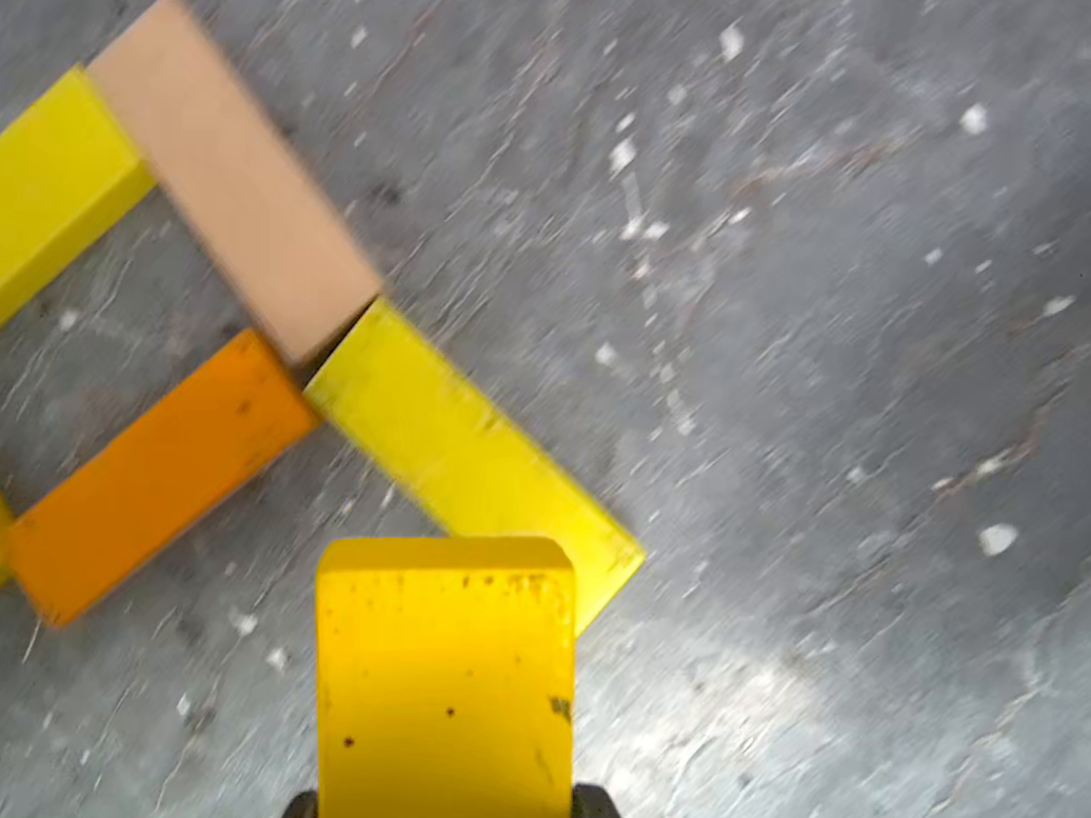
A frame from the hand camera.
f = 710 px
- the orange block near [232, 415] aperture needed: 0.03 m
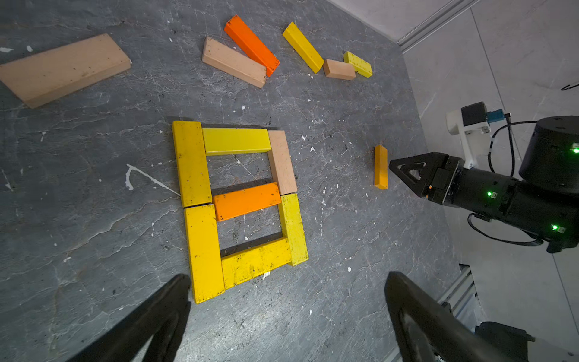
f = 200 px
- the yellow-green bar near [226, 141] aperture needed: 0.03 m
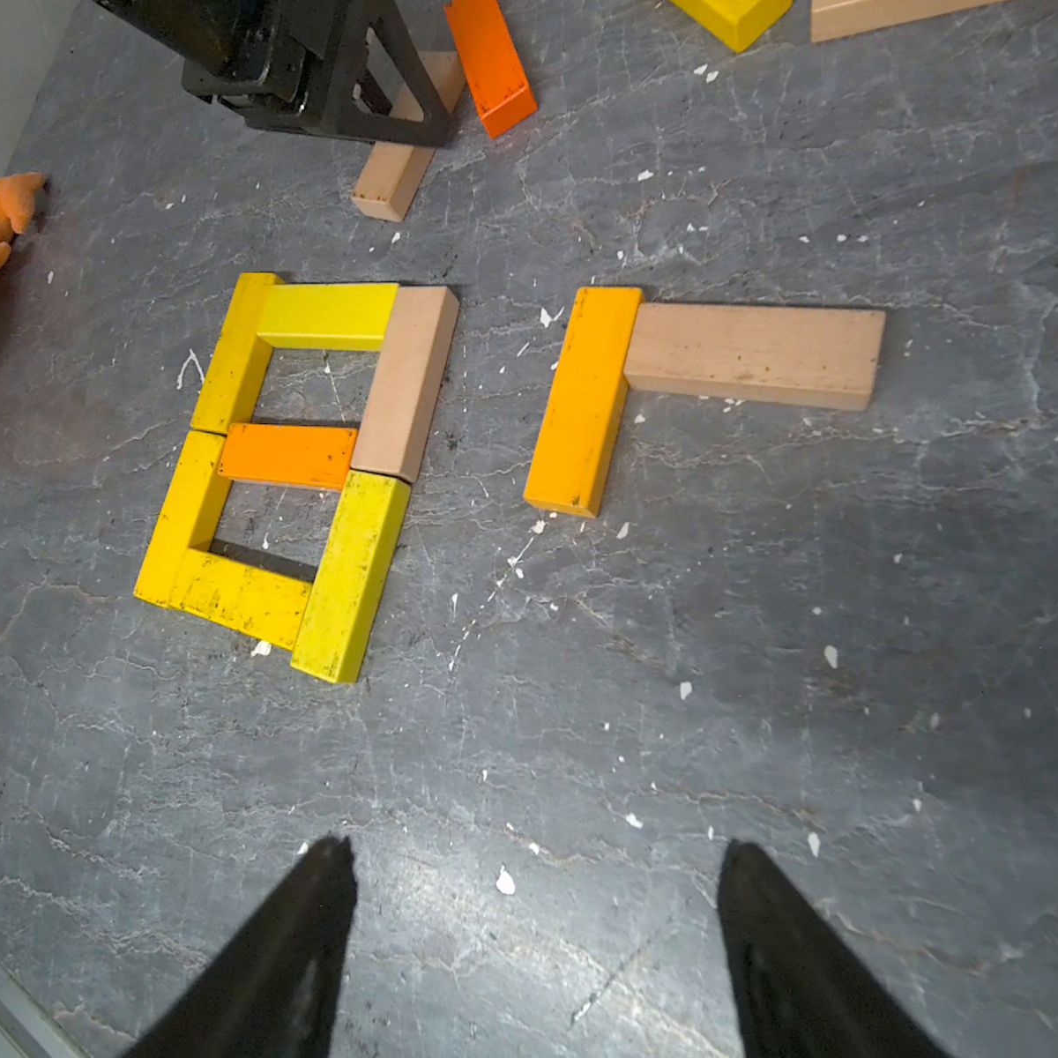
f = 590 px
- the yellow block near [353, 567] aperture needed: 0.03 m
